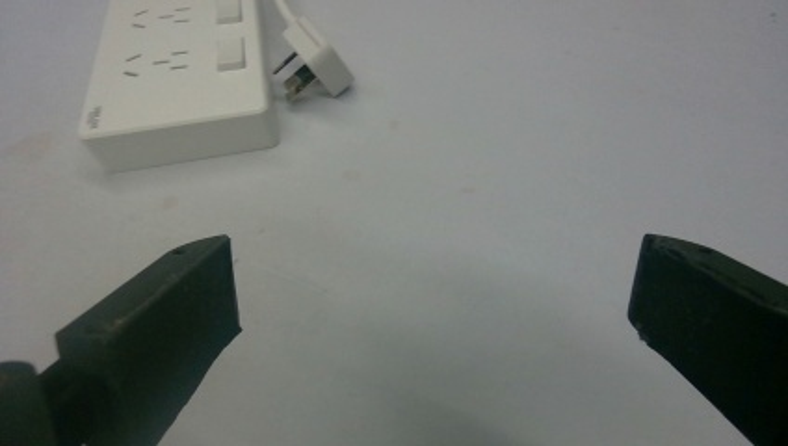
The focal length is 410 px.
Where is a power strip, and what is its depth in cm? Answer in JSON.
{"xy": [179, 106], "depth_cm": 19.4}
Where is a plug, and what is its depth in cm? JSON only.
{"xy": [324, 69], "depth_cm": 21.4}
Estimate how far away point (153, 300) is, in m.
0.07
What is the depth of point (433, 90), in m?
0.24
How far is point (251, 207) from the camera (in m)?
0.19
